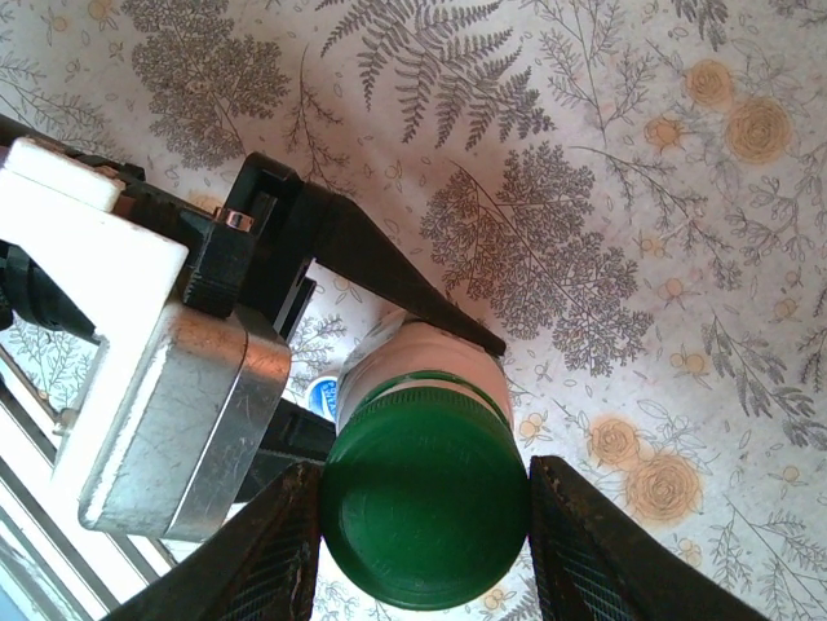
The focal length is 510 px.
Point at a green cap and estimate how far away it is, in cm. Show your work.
Position in the image: (423, 501)
Edge pixels: (321, 498), (529, 498)
Apparent size = 529 − 321 = 208 px
Real size ≈ 3.8 cm
Distance from the camera = focal length × real size ÷ apparent size = 510 × 3.8 ÷ 208 = 9.3 cm
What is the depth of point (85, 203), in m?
0.079
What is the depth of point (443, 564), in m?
0.091
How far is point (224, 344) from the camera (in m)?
0.088
